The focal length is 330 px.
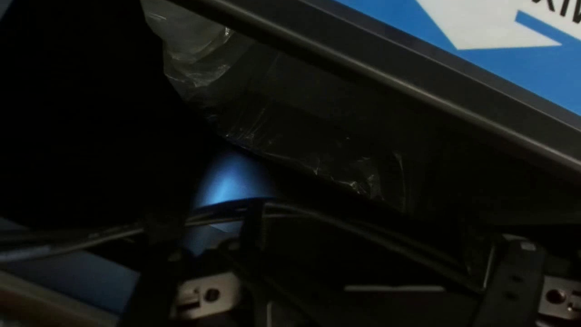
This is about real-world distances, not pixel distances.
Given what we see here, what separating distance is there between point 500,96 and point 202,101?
0.970ft

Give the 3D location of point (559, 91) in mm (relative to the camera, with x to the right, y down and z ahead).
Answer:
(129, -36, 161)

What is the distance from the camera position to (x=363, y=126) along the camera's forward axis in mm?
531

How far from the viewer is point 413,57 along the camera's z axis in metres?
0.153

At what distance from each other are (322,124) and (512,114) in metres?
0.391

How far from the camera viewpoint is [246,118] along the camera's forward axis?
50.6 cm

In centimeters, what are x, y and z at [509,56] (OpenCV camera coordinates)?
(10.4, -5.2, 16.0)

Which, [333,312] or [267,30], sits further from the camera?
[267,30]

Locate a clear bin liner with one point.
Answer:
[199,54]

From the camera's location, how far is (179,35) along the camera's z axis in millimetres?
243

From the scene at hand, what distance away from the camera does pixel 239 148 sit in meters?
0.561

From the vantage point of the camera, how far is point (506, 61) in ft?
0.523

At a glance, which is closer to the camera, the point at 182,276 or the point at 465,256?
the point at 182,276

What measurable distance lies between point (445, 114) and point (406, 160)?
0.412 meters

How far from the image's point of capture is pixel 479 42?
159mm

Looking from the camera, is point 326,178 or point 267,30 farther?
point 326,178

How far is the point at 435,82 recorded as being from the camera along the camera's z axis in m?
0.153

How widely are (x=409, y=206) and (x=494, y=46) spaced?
428 mm
